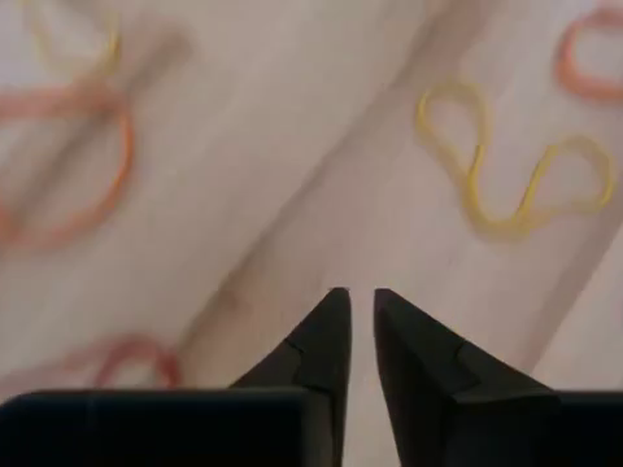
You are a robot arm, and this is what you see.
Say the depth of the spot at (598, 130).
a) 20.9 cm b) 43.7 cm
a
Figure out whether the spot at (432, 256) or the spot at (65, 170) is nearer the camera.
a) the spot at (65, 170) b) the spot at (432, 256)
a
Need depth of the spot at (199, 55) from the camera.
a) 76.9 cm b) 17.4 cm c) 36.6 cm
b
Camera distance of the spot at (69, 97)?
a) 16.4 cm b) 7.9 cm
a
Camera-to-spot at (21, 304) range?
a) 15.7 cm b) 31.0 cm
a
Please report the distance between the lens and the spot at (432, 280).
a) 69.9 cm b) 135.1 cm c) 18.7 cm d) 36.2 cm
c
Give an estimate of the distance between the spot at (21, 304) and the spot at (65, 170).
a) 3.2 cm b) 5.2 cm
b
